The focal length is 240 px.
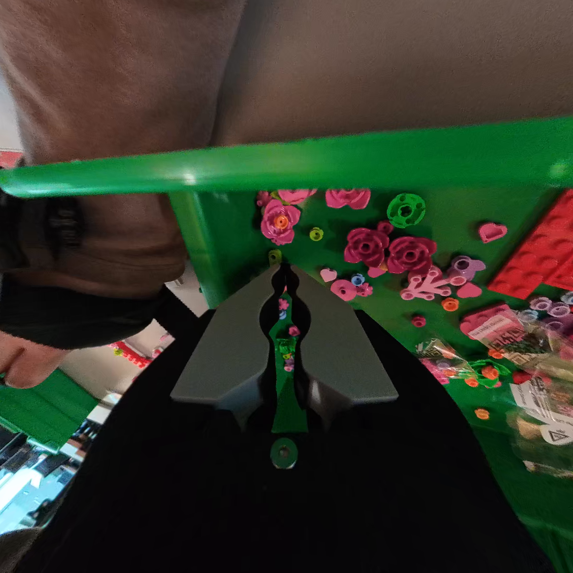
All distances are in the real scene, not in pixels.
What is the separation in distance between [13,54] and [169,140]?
4.7cm

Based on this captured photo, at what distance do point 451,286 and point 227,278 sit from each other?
0.117m

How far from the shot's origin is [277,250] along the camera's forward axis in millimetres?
147

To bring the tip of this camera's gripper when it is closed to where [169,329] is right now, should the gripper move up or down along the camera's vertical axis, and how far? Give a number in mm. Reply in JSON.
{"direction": "down", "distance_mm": 45}

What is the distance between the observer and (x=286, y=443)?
0.052m

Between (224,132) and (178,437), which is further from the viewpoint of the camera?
(224,132)

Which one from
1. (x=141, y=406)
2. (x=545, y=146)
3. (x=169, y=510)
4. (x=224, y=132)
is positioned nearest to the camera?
(x=545, y=146)

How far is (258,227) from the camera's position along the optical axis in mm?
139

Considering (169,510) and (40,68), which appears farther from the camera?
(40,68)

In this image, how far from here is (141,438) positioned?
5.6cm

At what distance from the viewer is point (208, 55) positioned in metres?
0.086

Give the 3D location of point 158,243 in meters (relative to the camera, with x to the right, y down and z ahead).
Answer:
(-0.079, -0.026, 0.147)

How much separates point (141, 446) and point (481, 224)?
0.146m

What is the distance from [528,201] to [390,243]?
0.174 feet

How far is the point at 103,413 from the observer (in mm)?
594

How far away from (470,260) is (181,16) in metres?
0.143

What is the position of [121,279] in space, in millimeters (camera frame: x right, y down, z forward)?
(-102, -4, 148)

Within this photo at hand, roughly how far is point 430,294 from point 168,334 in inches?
9.96

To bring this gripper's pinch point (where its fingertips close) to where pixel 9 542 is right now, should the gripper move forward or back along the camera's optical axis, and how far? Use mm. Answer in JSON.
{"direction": "forward", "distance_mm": 64}

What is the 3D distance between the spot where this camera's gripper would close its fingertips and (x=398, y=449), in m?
0.116

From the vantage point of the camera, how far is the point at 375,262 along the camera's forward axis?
0.125 m

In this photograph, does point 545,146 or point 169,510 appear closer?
point 545,146

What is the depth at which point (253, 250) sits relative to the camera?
13.8 cm

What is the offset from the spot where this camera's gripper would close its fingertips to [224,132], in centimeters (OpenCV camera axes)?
(-3.2, -6.6, -2.9)

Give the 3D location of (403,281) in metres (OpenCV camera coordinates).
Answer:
(0.066, -0.003, 0.134)

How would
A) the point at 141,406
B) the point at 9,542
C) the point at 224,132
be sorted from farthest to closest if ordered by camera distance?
the point at 9,542
the point at 224,132
the point at 141,406

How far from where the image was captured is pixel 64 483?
4.162 metres
